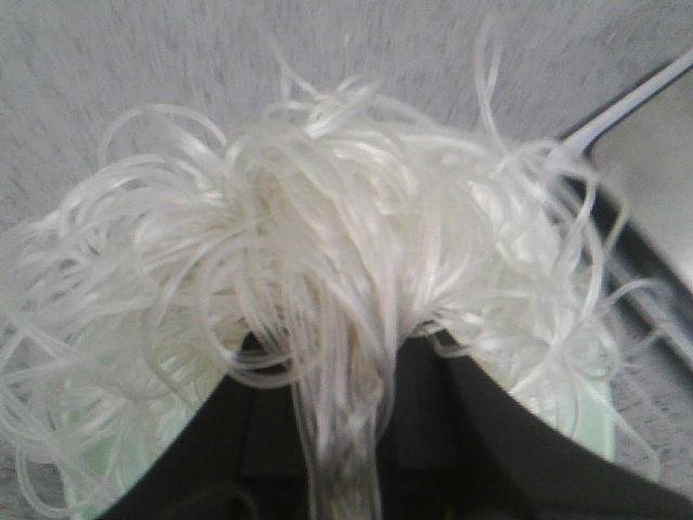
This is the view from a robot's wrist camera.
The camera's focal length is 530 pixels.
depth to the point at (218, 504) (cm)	6.5
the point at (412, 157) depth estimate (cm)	12.8
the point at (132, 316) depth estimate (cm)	13.3
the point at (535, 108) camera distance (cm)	29.4
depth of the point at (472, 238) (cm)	12.6
